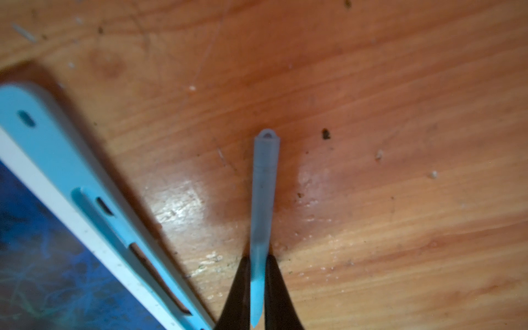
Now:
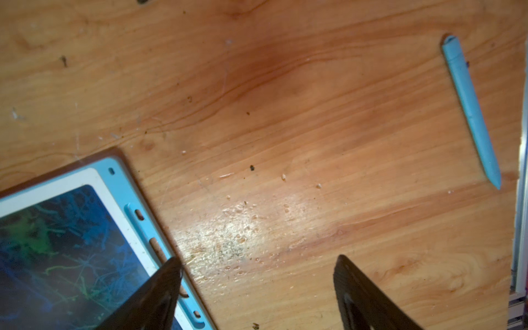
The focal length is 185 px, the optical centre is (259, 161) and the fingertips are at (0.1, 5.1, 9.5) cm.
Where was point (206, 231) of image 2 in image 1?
[227, 236]
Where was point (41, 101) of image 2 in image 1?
out of view
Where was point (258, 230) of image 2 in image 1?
[312, 236]
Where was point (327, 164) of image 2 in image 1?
[464, 137]
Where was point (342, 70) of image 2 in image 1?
out of view
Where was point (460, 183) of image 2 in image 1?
out of view
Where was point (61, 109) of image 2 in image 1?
out of view
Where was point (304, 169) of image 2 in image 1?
[420, 143]
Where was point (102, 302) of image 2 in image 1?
[63, 321]
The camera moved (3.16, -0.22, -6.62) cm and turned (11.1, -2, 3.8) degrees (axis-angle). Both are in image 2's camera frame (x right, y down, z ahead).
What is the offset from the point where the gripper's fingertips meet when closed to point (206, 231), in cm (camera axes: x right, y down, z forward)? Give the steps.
In image 1: (227, 236)
Lens distortion: small
Corrected for the turn = (227, 236) rotated by (-11.1, 2, -3.8) degrees = (237, 283)
Shift in y = 283 − 231 = 52 px
Pixels from centre = 283 − 161 = 122 px
Depth = (focal length × move down − pixels from centre × move ahead) / shift = (185 × (-0.22) − 122 × (-6.62)) / 52 = (-40.7 − (-807.64)) / 52 = 766.94 / 52 = 14.7 cm
Right of the camera ≈ -4.2 cm
Down from the camera ≈ 5.2 cm
Offset = (right, down, depth) − fingertips = (-4.2, 5.2, 14.7) − (0.1, 5.1, 9.5) = (-4.3, 0.1, 5.2) cm
If I closed now, would that point be between the fingertips? no
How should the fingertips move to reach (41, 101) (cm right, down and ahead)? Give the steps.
In image 1: out of view, so can't triangulate
Depth by eye ≈ 11.5 cm
Right of the camera ≈ -13.5 cm
Down from the camera ≈ -3.5 cm
Offset = (right, down, depth) − fingertips = (-13.5, -3.5, 11.5) − (0.1, 5.1, 9.5) = (-13.6, -8.6, 2.0) cm
If I closed now, would that point be between the fingertips? no
